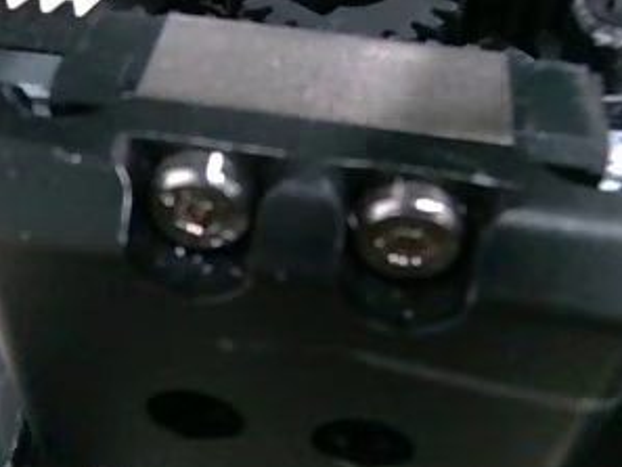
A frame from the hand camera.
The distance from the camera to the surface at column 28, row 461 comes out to 6 cm.
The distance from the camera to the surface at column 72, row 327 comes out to 5 cm.
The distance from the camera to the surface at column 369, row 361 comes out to 5 cm.
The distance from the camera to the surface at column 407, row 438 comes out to 5 cm.
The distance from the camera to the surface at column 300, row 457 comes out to 5 cm.
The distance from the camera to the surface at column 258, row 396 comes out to 5 cm.
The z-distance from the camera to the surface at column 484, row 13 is 7 cm.
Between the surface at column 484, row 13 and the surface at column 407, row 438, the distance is 3 cm.
